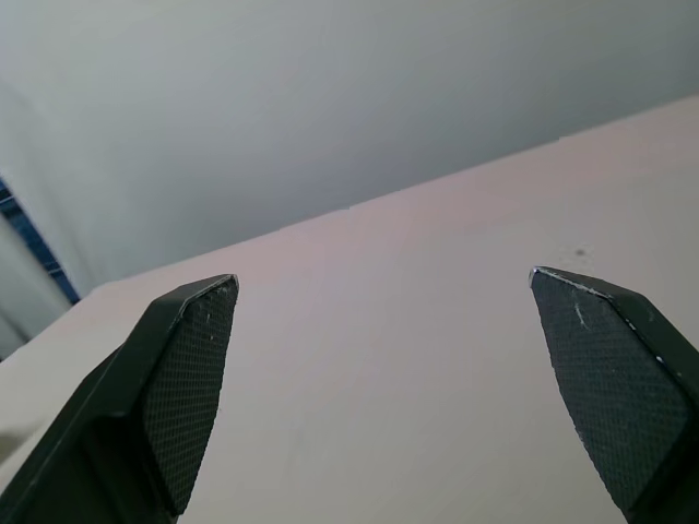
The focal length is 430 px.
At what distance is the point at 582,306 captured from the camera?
8.2 cm

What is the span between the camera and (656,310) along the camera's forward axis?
7.2cm

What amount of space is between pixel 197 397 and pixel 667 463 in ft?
0.24

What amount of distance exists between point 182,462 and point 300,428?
0.709 ft

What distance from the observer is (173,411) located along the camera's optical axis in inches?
2.63

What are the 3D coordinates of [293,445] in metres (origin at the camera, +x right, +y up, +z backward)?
(-0.032, -0.112, -0.262)

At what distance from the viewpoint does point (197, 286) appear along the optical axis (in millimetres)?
86

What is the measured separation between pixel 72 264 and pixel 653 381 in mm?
1303

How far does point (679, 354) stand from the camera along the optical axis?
63 mm

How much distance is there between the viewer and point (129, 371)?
6.1 centimetres

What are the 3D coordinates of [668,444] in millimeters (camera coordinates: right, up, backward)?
(45, -26, -60)

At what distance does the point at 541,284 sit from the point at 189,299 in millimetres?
77

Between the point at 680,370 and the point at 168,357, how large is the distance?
74 millimetres

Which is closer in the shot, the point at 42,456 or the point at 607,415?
the point at 42,456

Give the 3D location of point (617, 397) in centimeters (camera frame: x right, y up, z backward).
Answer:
(4.5, -2.3, -7.1)

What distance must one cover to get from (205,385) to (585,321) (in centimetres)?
7.2

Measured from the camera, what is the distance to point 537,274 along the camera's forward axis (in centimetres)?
10.1

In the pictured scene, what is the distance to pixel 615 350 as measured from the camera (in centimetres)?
7.2

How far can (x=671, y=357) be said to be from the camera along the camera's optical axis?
62 mm

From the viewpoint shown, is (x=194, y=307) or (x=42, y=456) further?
(x=194, y=307)
